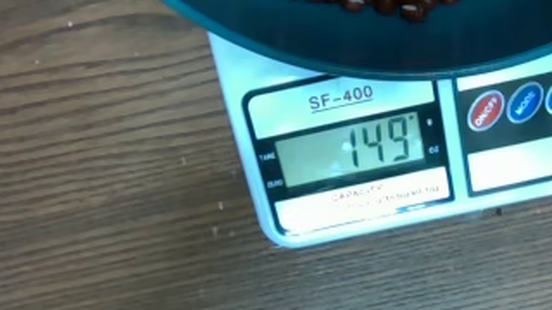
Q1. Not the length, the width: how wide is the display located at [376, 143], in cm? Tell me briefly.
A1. For the display located at [376, 143], the width is 1.7cm.

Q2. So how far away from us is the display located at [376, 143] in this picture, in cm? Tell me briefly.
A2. The camera is separated from the display located at [376, 143] by 20.5cm.

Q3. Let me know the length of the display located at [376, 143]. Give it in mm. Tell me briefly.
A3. The estimate for the length of the display located at [376, 143] is 52mm.

